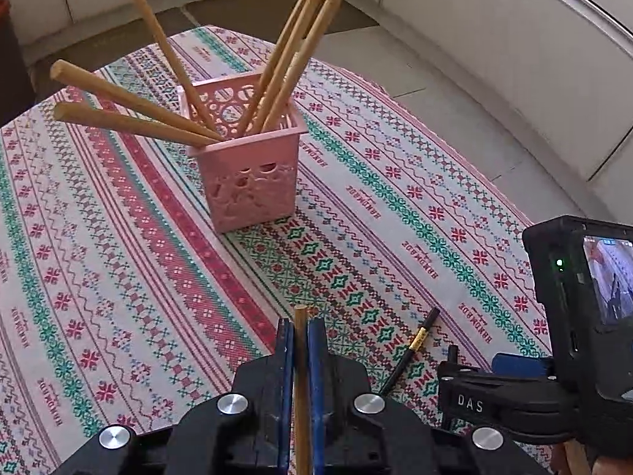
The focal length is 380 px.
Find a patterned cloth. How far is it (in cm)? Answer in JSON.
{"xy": [77, 295], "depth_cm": 27.1}
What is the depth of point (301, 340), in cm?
11.5
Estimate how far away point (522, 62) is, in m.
0.656
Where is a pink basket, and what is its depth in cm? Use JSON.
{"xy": [247, 173], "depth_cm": 25.6}
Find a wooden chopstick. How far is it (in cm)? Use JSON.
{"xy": [64, 71], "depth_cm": 11.5}
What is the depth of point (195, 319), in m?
0.273
